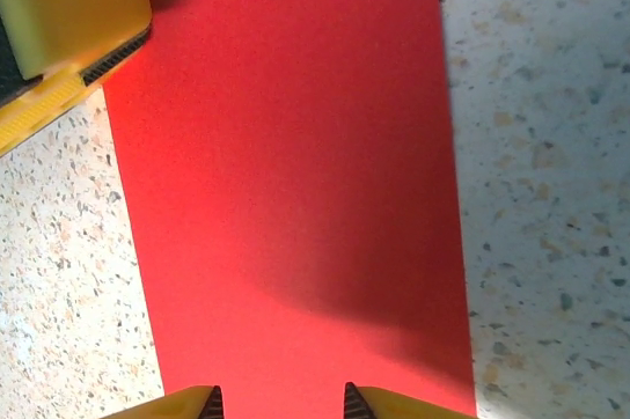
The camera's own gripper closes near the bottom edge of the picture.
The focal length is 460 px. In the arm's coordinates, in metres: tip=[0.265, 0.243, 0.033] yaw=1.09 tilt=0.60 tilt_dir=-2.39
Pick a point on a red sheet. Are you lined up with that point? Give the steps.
Red sheet: at (281, 118)
Going straight down, the gripper lands at: (340, 353)
Offset right in the picture ≈ -0.015 m
Offset up in the picture ≈ 0.057 m
Picture right, in the arm's axes = (cos(yaw), sin(yaw)) = (cos(1.09), sin(1.09)) = (0.462, 0.887)
Picture up, in the arm's axes = (-sin(yaw), cos(yaw)) = (-0.887, 0.462)
Move = offset right * picture right + offset up * picture up = -0.015 * (0.462, 0.887) + 0.057 * (-0.887, 0.462) = (-0.057, 0.013) m
Goal = tip + move = (0.265, 0.243) + (-0.057, 0.013) = (0.208, 0.256) m
Length of the move = sqrt((-0.057)^2 + 0.013^2) = 0.058 m
Lined up (within 0.02 m)? 0.058 >= 0.02, so no
